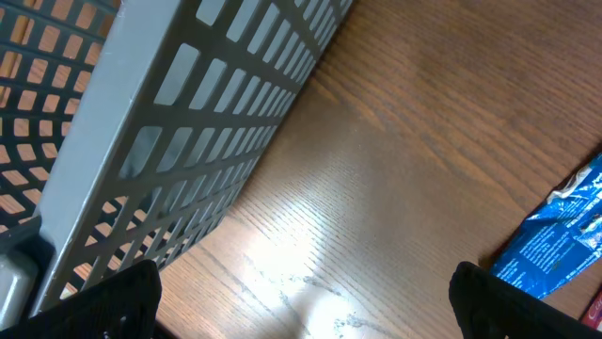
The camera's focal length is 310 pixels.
Pixel (547, 39) appears at a camera distance of 28.1 centimetres.
Pixel (500, 80) appears at a camera distance of 29.4 centimetres.
Pixel (389, 94) appears at a camera distance of 32.1 centimetres.
Pixel (465, 205) appears at a camera distance of 31.2 centimetres.
Pixel (550, 174) appears at a camera distance of 29.0 centimetres.
